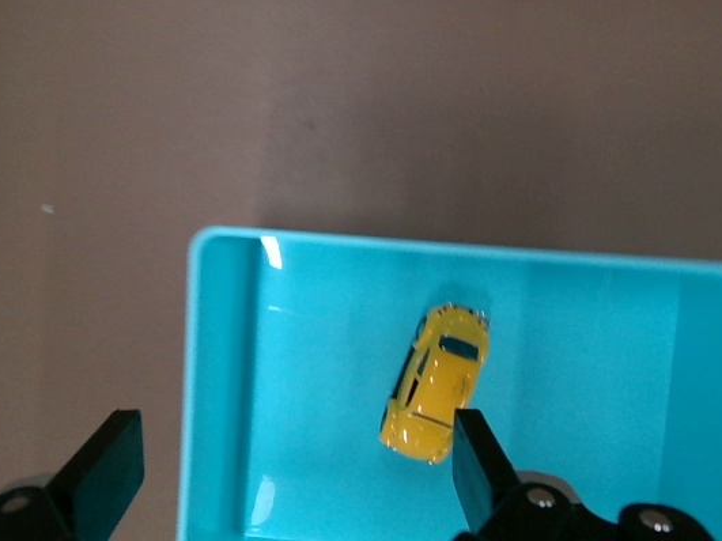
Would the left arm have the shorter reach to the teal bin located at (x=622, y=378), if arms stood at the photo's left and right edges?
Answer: No
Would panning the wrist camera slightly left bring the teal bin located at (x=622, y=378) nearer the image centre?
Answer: No
